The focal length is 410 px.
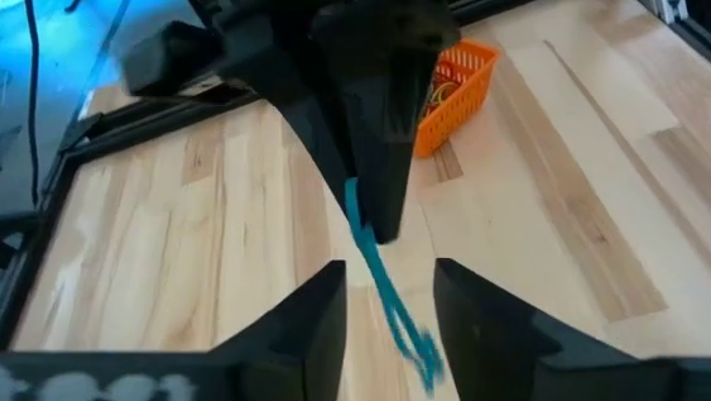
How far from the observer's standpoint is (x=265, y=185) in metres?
0.439

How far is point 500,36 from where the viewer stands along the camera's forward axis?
1.512 feet

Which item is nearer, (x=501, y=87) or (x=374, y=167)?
(x=374, y=167)

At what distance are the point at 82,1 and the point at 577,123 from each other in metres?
4.609

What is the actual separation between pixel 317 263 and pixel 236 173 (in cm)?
16.8

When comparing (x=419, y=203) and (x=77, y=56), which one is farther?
(x=77, y=56)

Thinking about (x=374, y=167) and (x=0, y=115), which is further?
(x=0, y=115)

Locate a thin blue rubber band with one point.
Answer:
(385, 291)

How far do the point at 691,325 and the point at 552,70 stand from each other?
26.1cm

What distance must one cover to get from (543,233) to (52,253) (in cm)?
53.7

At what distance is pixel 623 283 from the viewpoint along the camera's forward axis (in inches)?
10.88

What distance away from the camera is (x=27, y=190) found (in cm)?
220.6

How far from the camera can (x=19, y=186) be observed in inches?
88.43

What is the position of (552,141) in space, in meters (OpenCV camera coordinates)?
(0.174, -0.052, 0.360)

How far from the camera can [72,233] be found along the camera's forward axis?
495 millimetres

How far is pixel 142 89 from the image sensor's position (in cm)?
15.6

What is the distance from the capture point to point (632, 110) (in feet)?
1.156

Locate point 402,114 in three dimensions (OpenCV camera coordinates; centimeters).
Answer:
(1.6, -3.0, 14.2)
